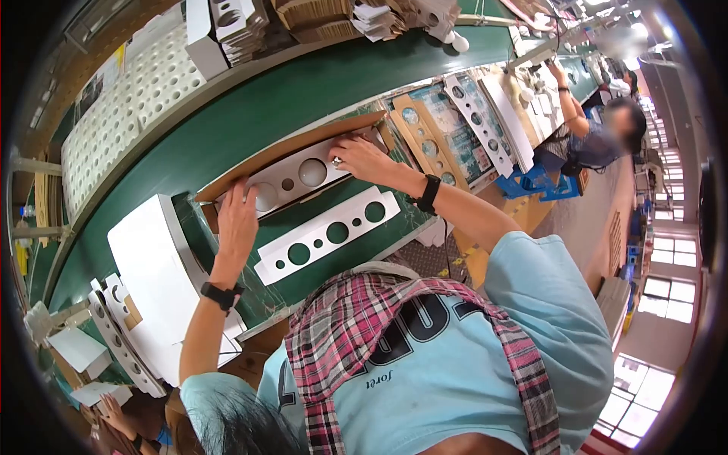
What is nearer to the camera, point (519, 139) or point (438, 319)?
point (438, 319)

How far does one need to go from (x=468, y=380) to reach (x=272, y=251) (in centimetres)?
52.9

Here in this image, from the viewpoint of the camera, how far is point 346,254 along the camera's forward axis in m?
0.607

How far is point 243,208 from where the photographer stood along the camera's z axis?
0.340 meters

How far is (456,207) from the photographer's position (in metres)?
0.350

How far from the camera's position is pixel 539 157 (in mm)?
1048

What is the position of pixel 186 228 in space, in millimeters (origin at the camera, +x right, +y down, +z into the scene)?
(-463, 27, 497)

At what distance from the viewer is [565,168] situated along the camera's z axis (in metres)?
1.298

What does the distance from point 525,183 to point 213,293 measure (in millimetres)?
1955

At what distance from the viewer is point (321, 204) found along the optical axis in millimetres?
587

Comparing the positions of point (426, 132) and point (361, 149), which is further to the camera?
point (426, 132)

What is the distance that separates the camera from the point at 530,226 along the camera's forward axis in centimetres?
173.7

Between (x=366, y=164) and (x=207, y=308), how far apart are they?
35.6 cm

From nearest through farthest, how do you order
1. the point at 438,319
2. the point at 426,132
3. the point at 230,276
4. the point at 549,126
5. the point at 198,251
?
the point at 438,319, the point at 230,276, the point at 198,251, the point at 426,132, the point at 549,126

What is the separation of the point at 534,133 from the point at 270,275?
117.6 cm

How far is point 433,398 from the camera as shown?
0.439 feet

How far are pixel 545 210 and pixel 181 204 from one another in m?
2.693

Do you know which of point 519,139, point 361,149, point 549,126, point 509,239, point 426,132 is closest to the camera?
point 509,239

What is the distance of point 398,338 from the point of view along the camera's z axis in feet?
0.663

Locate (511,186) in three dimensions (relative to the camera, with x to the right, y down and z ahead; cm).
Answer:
(106.1, -22.0, 138.3)

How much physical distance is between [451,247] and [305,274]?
1.201m

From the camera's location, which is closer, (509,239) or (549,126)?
(509,239)

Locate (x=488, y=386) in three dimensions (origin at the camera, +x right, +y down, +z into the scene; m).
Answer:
(0.099, 0.130, 0.125)
